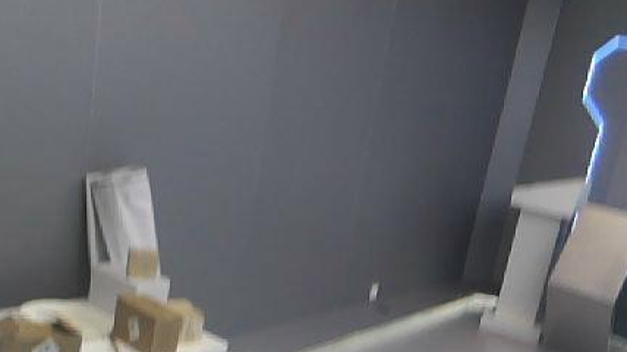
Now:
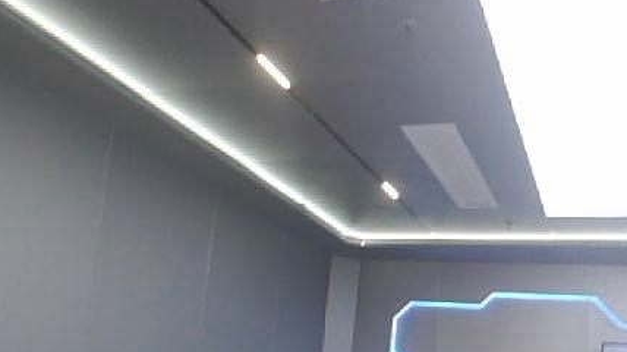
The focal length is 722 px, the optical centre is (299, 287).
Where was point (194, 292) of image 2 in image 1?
[382, 22]
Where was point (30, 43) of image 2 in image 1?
out of view
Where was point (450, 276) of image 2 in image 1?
out of view
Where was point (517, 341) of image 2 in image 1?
out of view
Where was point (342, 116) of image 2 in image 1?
out of view
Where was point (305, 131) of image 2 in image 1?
out of view
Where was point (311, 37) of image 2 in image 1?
out of view
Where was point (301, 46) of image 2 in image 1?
out of view
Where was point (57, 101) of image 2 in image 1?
out of view
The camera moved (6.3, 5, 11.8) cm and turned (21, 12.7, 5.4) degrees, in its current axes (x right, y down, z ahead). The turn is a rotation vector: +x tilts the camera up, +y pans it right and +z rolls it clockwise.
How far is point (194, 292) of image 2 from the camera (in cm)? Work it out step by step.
Match in image 1: (382, 22)
Lens distortion: small
Without the rotation = (382, 22) rotated by (-21, -12.7, -5.4) degrees = (208, 299)
Parallax in x = 208 − 194 = 14 px
Pixels from centre = 208 − 299 = -91 px
Depth = (focal length × move right − pixels from centre × move ahead) ÷ parallax = (722 × 6.3 − (-91) × 11.8) ÷ 14 = (4548.6 − (-1073.8)) ÷ 14 = 5622.4 ÷ 14 = 401.6 cm
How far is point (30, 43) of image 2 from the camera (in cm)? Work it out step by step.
Match in image 1: out of view, so can't triangulate
Depth by eye ≈ 259.4 cm
